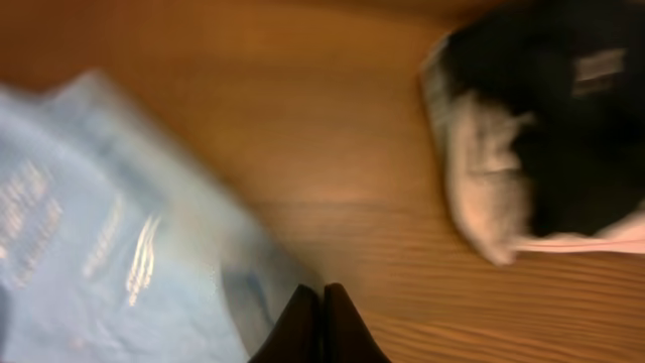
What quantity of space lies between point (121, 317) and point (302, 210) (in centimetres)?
22.4

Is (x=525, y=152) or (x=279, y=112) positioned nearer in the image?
(x=525, y=152)

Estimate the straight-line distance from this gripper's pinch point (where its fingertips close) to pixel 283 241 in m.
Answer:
0.281

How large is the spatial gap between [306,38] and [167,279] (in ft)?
1.123

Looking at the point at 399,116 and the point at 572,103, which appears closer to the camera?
the point at 572,103

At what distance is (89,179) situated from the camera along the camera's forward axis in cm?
37.9

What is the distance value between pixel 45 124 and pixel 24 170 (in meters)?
0.060

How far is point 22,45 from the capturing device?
41.5cm

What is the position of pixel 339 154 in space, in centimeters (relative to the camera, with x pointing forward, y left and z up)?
(39.8, -2.4, 3.1)

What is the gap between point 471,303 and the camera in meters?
0.363

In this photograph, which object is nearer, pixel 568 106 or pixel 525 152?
pixel 568 106

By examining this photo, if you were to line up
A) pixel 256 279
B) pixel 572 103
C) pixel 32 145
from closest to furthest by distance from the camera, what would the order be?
pixel 572 103
pixel 256 279
pixel 32 145

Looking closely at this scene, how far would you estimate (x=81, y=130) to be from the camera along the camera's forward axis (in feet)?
1.287

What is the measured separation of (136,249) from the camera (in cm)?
36.2

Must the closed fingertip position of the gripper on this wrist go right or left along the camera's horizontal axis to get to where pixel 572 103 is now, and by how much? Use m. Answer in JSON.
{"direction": "right", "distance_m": 0.205}

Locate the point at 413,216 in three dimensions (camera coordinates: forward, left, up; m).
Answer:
(0.384, -0.111, -0.042)

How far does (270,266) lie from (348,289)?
0.090m

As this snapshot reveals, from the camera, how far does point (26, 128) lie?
0.390 m

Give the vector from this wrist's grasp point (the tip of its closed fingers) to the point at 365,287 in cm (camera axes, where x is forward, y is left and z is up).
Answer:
(26.8, -5.1, -8.5)

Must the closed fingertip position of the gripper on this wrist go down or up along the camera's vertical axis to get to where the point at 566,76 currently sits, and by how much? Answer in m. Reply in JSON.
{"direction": "up", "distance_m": 0.119}

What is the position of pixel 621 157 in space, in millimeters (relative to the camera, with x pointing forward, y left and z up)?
(270, -252, 19)

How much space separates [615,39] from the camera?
26.8 centimetres

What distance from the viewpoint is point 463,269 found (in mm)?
371

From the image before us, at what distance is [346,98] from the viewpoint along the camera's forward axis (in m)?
0.416

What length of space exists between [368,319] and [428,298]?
0.071 metres

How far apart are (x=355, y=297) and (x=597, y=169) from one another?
25.4 cm

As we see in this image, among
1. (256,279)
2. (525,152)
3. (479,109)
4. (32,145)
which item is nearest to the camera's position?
(525,152)
